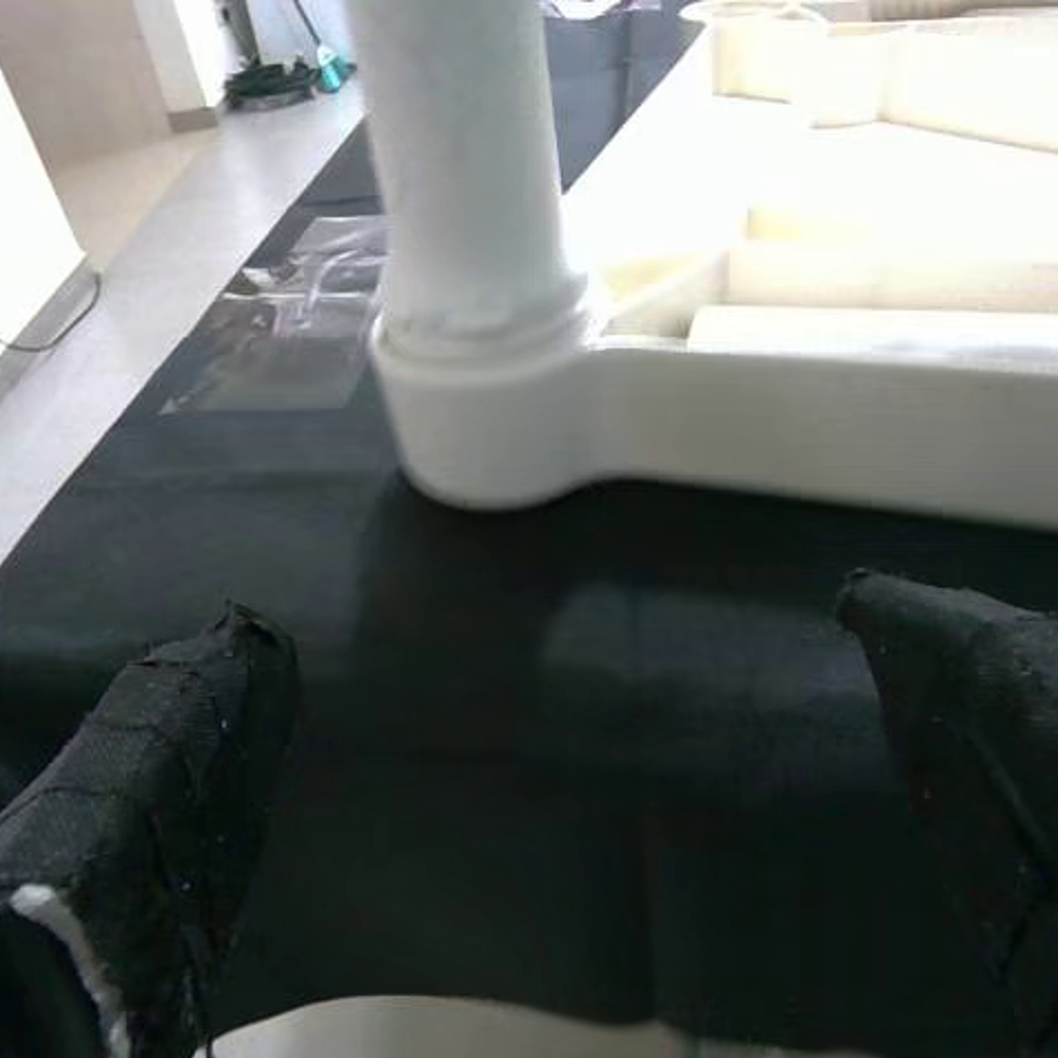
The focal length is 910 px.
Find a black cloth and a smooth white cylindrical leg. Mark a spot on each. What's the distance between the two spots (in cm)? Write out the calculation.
Black cloth: at (588, 786), depth ≈ 19.0 cm
Smooth white cylindrical leg: at (480, 282), depth ≈ 20.2 cm
Offset across the image ≈ 11.2 cm
Depth offset = 20.2 − 19.0 = 1.2 cm
Total distance = √(offset across the image² + depth offset²) = √(11.2² + 1.2²) = 11.3 cm
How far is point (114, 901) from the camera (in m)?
0.062
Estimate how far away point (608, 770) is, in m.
0.188
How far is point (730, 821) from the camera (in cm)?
18.6
